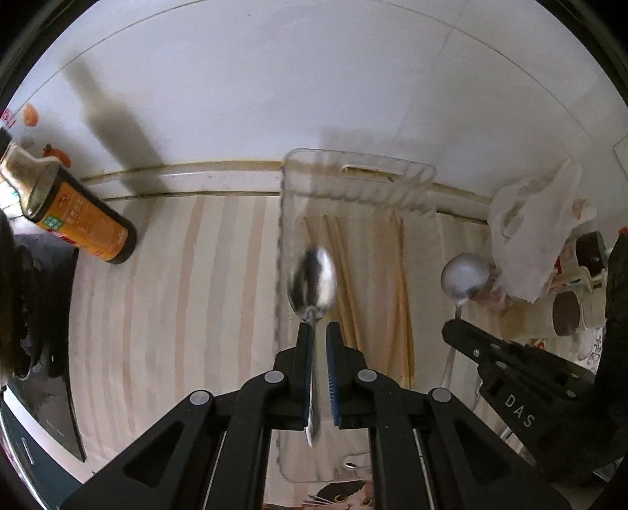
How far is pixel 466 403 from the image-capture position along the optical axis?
24.4cm

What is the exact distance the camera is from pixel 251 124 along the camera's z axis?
18.8 cm

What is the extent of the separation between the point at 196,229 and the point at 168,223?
0.147ft

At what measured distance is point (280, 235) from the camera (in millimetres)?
269

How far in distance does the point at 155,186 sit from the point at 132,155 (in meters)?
0.060

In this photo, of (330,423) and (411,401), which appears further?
(330,423)

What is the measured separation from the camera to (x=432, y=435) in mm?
53

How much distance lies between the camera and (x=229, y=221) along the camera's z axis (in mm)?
275

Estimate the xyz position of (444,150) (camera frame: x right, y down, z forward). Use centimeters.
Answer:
(13.1, -11.9, 20.0)

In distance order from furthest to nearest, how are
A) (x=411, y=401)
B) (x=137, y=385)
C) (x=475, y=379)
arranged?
(x=475, y=379) > (x=137, y=385) > (x=411, y=401)

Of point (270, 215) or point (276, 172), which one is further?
point (270, 215)

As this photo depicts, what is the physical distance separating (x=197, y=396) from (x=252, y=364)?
188mm

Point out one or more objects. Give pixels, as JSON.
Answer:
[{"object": "black stove", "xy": [35, 314]}, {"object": "clear plastic tray", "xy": [353, 173]}, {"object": "orange-labelled sauce bottle", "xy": [74, 220]}]

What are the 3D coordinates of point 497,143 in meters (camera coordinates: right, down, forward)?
(0.185, -0.125, 0.168)

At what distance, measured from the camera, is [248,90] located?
0.148m

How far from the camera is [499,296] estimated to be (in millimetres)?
261

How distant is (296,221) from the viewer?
28.0 cm

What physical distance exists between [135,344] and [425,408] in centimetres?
30.9
